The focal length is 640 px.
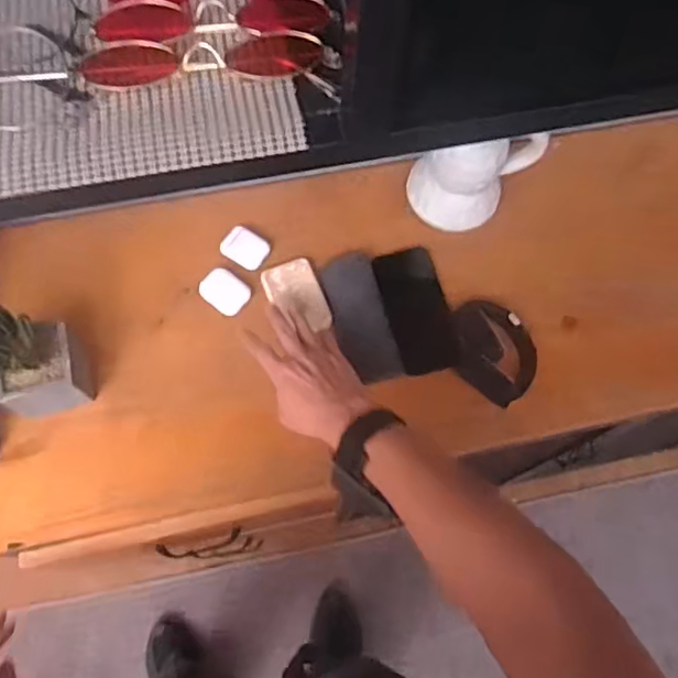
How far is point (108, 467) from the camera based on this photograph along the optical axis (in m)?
0.74

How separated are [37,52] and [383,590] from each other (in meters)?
1.39

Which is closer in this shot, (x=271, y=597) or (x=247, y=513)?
(x=247, y=513)

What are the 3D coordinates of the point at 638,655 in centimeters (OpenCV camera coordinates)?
(16.7, 17.6, 35.8)

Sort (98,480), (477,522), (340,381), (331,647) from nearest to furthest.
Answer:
1. (477,522)
2. (340,381)
3. (98,480)
4. (331,647)

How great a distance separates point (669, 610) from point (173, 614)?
49.25 inches

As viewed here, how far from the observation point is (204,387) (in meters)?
0.77

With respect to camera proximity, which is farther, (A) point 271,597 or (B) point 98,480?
(A) point 271,597

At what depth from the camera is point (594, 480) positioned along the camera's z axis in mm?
1636

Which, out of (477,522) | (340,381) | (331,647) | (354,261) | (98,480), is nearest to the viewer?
(477,522)

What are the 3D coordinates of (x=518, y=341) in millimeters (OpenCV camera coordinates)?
(219, 3, 782)

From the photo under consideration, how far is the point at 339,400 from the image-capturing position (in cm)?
59.9

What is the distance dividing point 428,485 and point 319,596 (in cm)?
113.8

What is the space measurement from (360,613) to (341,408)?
1066mm

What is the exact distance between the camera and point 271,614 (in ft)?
4.97

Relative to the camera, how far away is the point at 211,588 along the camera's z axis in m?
1.52

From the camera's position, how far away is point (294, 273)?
0.81 meters

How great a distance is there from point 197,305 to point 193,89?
0.49 m

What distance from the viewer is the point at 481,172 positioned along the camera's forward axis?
28.87 inches

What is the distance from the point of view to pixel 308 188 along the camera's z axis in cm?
84.9

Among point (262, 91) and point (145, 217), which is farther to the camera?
point (145, 217)

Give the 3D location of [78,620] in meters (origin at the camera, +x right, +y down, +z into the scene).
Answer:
(-0.595, 0.643, 1.471)

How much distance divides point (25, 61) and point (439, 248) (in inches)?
23.79
